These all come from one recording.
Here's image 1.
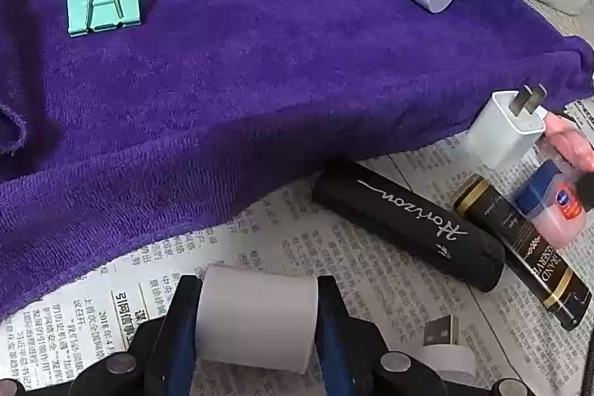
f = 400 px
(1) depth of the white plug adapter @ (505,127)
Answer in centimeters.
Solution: 15.3
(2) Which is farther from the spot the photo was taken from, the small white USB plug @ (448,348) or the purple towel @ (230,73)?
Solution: purple towel
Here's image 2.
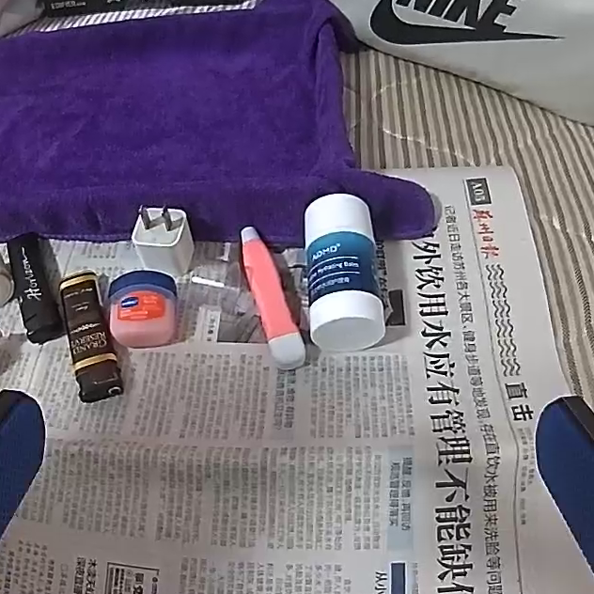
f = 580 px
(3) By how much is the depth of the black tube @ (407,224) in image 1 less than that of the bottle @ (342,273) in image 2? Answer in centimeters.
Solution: 13.8
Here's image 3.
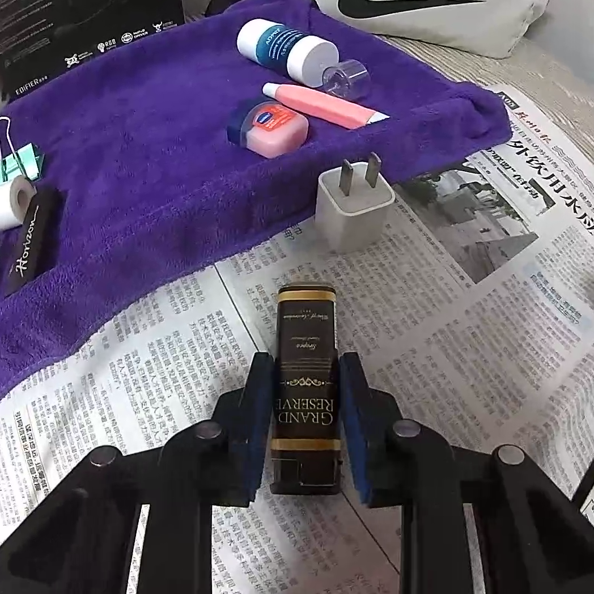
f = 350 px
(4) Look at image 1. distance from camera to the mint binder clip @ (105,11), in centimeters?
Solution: 19.4
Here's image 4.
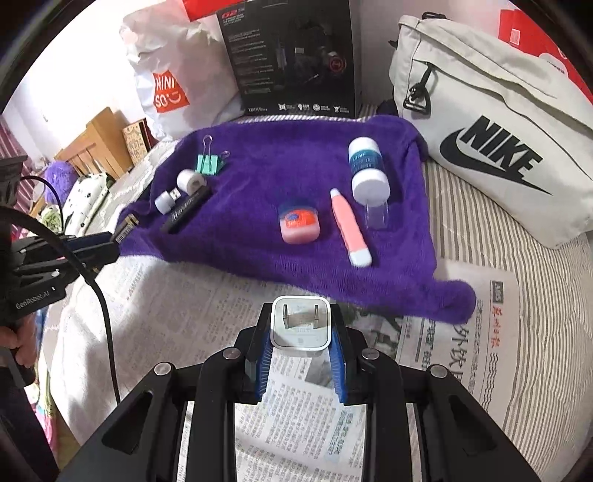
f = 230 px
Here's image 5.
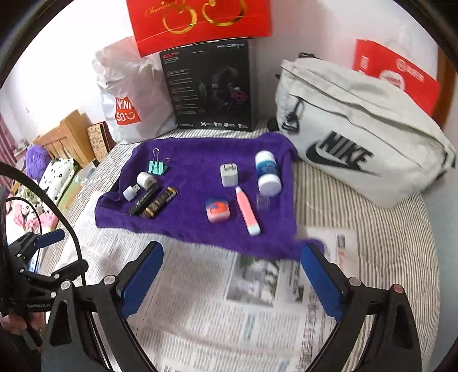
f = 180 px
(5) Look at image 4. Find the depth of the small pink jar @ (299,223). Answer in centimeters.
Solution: 19.0
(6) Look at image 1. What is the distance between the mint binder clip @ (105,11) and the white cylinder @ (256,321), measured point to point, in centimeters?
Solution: 18.3
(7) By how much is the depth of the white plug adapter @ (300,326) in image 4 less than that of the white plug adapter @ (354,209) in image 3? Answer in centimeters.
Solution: 3.4
